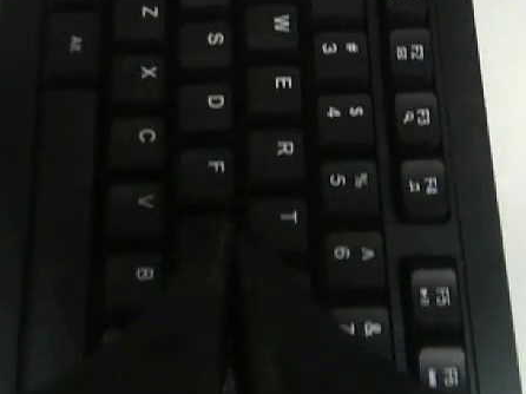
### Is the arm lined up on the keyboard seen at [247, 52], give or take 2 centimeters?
no

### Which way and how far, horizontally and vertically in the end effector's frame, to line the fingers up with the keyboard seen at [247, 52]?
right by 1 centimeter, up by 4 centimeters

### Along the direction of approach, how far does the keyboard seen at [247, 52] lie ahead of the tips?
6 centimeters

